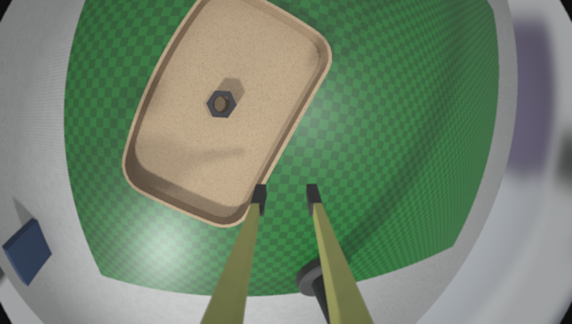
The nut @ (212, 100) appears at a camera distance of 6.7in.
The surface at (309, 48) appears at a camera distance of 7.5in.
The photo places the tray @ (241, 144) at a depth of 8.0in.
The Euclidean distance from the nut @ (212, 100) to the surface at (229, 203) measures 4.6in.
